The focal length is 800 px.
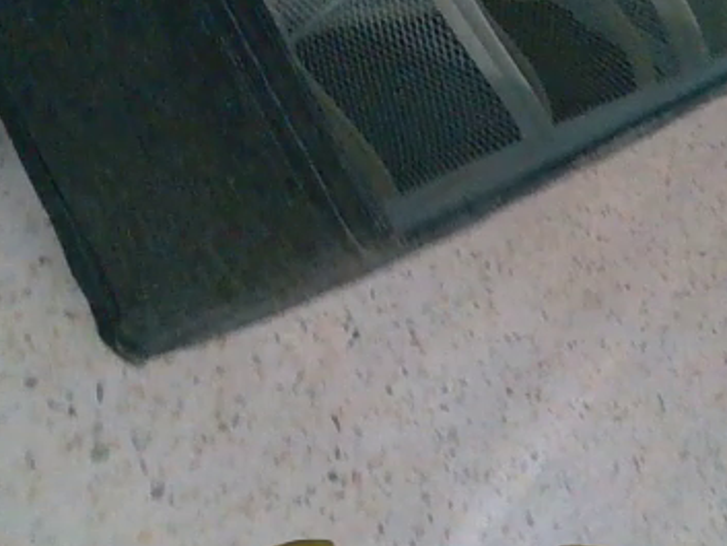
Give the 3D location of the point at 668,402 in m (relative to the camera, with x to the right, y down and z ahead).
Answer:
(0.129, 0.055, 0.328)

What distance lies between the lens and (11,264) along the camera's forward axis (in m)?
0.196

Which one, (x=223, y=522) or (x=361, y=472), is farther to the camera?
(x=361, y=472)

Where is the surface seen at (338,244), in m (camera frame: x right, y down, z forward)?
(-0.004, -0.004, 0.129)

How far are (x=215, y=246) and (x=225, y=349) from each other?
0.256 ft

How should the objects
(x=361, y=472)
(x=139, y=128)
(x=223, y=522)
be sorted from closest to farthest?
1. (x=139, y=128)
2. (x=223, y=522)
3. (x=361, y=472)

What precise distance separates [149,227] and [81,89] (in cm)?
2.9

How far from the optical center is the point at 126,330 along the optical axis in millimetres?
194

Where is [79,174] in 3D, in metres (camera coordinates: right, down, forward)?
(-0.061, -0.021, 0.180)

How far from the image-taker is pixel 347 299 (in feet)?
0.813

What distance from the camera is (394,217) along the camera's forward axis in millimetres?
130

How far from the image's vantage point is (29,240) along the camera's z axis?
0.657 ft

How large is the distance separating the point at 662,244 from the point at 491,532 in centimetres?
16.3

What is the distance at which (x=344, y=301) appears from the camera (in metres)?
0.247

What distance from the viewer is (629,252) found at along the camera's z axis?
1.100 ft

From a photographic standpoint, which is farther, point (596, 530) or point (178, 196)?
point (596, 530)

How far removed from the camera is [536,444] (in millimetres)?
279

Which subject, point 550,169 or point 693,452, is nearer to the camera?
point 550,169

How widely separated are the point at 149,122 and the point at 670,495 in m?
0.262

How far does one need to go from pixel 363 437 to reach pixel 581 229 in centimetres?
13.7

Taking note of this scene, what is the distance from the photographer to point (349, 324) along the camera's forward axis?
0.246 meters

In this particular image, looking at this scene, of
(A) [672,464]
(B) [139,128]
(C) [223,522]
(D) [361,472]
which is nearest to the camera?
(B) [139,128]

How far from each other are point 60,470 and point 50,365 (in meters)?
0.025
